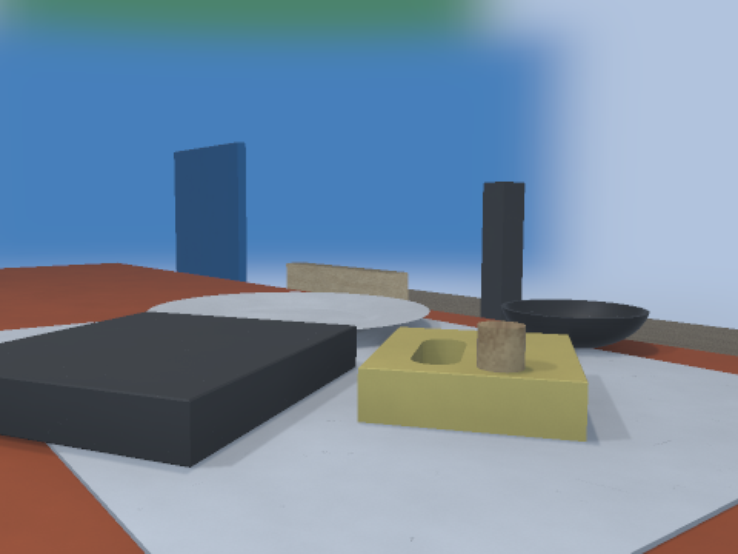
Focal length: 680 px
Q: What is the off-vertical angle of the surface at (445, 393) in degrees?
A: approx. 0°
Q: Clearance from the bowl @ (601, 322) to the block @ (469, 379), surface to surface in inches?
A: approx. 3 in
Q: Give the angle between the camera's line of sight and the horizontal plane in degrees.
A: approx. 5°
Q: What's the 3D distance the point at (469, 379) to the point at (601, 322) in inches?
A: approx. 8 in
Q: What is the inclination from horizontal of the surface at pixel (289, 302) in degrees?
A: approx. 10°
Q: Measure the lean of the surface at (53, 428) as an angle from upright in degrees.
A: approx. 0°
